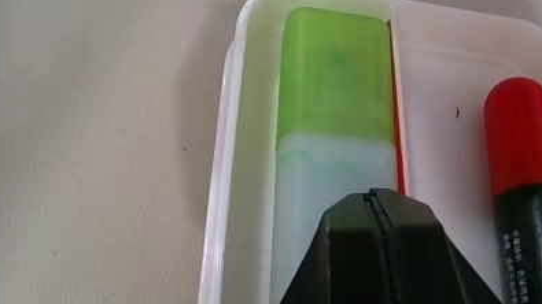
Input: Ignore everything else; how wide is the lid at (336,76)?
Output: Somewhere near 1.0 inches.
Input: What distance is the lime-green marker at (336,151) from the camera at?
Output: Looks like 4.4 inches.
